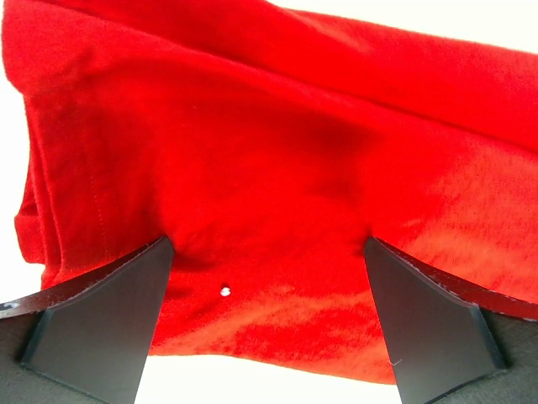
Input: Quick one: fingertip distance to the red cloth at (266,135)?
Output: 4.9 centimeters
